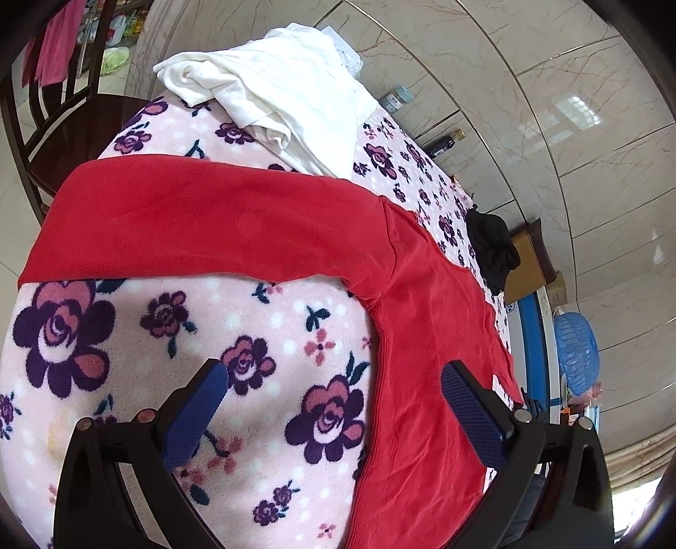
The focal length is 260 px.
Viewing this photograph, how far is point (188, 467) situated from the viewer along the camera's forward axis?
0.108 m

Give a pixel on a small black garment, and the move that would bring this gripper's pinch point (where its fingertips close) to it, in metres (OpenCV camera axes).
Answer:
(492, 249), offset (0.390, -0.120, 0.413)

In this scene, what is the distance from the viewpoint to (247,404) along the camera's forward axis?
149 mm

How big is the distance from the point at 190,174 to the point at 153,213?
3.9 centimetres

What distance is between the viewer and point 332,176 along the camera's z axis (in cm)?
24.8

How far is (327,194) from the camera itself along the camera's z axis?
231 millimetres

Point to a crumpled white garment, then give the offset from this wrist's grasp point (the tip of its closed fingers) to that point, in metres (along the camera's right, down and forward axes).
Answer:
(287, 101), offset (-0.044, -0.215, 0.076)

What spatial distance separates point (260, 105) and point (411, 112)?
0.526m

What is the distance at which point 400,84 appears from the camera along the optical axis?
1.564 feet

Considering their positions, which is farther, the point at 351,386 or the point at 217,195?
the point at 351,386

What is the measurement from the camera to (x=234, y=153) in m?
0.200

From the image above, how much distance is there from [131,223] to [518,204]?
3.349 ft

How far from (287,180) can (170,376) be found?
16.9 centimetres

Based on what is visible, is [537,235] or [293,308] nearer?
[293,308]

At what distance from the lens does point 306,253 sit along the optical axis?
0.197m

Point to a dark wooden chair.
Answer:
(47, 123)

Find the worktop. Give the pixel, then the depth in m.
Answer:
[127, 338], 0.112 m

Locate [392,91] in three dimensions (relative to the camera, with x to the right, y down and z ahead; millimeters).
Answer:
(147, -477, 497)

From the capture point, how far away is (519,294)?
3.373 feet

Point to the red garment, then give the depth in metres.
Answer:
[237, 224], 0.173 metres

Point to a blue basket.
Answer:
[577, 351]

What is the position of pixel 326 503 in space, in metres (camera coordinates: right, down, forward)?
(-0.005, 0.174, 0.152)
